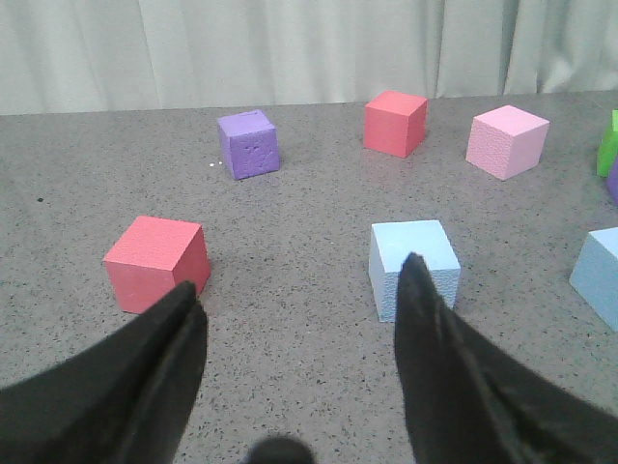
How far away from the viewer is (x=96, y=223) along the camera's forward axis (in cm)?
52.5

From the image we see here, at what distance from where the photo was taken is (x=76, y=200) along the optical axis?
0.563m

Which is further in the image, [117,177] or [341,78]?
[341,78]

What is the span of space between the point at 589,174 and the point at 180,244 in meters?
0.482

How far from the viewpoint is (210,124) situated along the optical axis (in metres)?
0.716

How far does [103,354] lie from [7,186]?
2.037 feet

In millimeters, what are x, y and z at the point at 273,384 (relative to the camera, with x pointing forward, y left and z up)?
(356, 27, -130)

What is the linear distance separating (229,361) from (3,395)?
32.2cm

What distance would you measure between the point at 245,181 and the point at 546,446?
537 mm

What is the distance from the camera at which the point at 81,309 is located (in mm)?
423

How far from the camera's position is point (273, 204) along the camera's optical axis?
54.3 centimetres

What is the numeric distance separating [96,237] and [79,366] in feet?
1.543

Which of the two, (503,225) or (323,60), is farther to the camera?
(323,60)

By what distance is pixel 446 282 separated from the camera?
373 mm

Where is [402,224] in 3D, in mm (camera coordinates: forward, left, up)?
(410, -80, -12)

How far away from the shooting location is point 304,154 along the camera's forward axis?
2.082ft

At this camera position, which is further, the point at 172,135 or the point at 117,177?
the point at 172,135

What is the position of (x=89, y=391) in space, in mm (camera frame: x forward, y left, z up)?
(68, 32, -26)

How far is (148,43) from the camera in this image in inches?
27.69

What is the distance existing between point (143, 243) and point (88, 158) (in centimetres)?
31.0

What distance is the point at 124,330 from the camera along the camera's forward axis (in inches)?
3.41

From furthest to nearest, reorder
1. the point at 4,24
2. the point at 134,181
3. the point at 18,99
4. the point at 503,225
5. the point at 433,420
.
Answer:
1. the point at 18,99
2. the point at 4,24
3. the point at 134,181
4. the point at 503,225
5. the point at 433,420

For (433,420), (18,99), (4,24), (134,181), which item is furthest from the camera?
(18,99)
